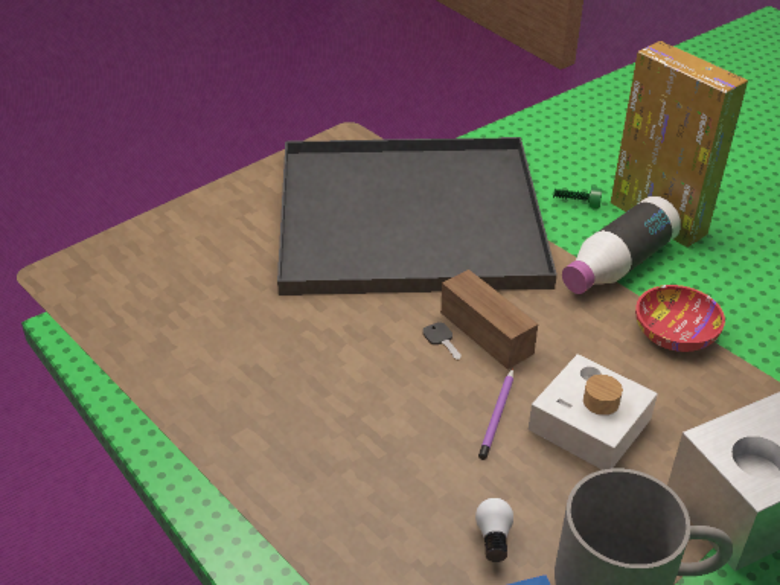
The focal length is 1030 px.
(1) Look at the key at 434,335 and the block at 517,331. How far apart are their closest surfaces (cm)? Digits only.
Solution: 0.9
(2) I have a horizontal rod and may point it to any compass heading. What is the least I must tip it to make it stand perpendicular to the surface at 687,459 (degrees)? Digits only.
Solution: 0
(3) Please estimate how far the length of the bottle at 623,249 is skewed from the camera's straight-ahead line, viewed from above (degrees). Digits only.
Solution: 45
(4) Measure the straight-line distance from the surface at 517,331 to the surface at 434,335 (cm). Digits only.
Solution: 8.5
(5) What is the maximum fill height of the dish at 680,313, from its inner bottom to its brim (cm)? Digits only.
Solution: 2.1
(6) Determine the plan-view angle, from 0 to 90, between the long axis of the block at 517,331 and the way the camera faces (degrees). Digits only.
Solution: 38
